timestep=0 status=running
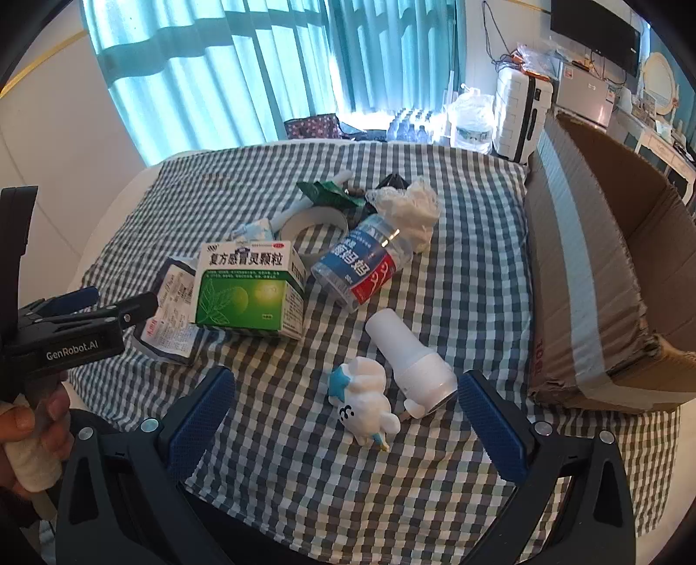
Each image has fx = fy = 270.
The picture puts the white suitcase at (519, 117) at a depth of 102.6 cm.
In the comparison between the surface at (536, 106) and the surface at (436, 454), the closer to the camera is the surface at (436, 454).
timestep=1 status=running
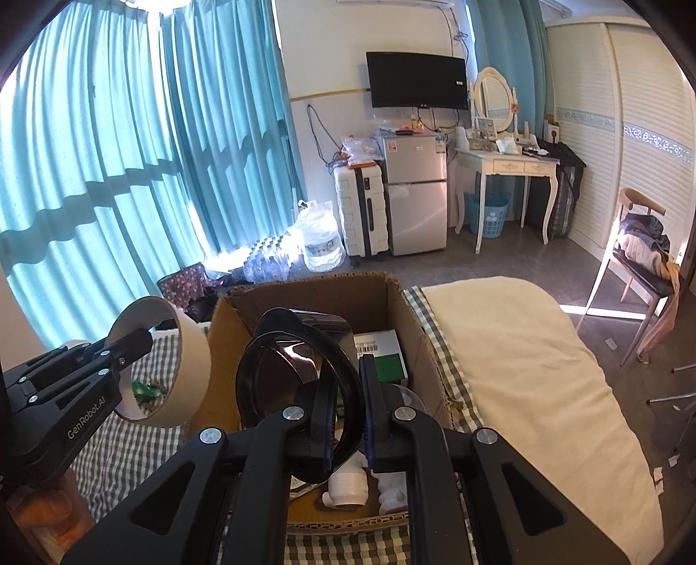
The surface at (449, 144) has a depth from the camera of 164.7 cm.
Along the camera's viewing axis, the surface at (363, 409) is 9.1 cm out.
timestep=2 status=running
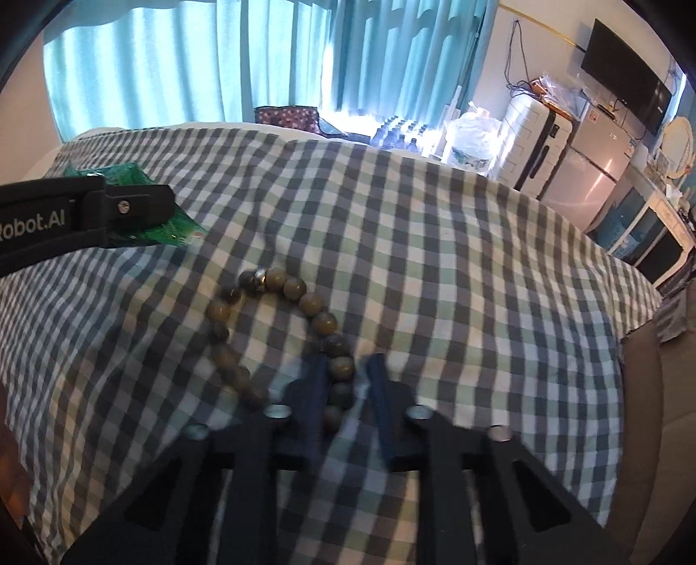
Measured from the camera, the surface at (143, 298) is 11.2 cm away.
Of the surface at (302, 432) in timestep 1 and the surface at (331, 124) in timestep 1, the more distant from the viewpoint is the surface at (331, 124) in timestep 1.
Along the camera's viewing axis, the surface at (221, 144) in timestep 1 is 161.7 cm out.
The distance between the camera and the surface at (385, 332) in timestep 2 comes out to 12.4 cm.
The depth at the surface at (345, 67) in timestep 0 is 145.1 cm.
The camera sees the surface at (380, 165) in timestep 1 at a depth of 146.5 cm.
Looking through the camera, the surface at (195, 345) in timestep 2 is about 11.1 cm away.
